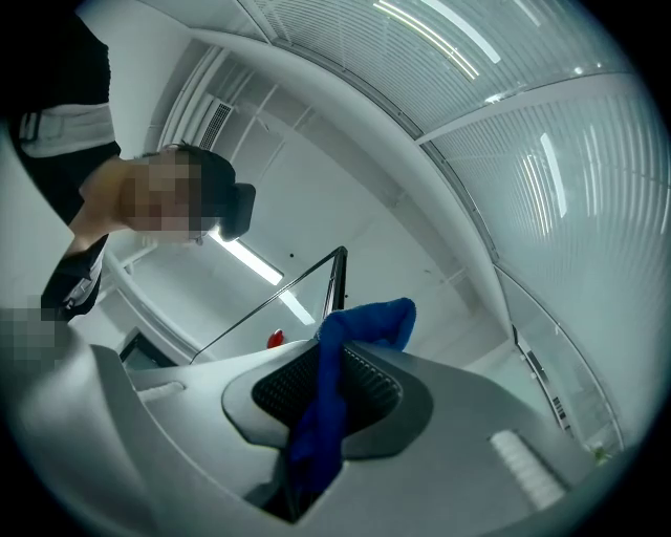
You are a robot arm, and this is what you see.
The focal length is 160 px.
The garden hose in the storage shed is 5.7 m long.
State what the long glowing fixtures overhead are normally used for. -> Lighting a room
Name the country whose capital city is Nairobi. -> Nairobi is the capital of Kenya.
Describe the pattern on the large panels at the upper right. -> They have many thin parallel lines running across them.
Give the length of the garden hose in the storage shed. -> 5.7 m
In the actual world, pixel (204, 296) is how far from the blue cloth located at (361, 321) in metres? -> 2.83
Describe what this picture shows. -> A fisheye view of a bright white room shows a blue cloth draped over an opening in a pale surface, with a person in a dark cap leaning in at the left.
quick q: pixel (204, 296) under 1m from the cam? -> no
